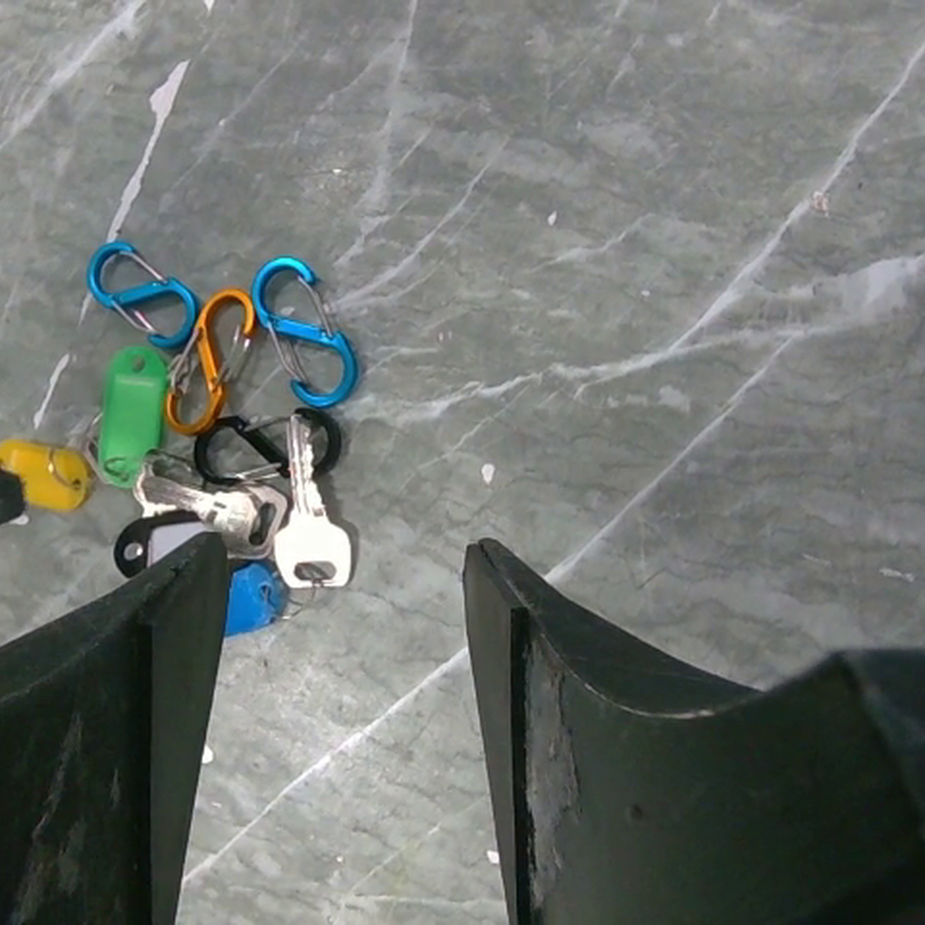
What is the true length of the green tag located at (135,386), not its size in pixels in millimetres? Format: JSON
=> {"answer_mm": 49}
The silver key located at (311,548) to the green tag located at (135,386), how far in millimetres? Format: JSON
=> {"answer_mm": 86}
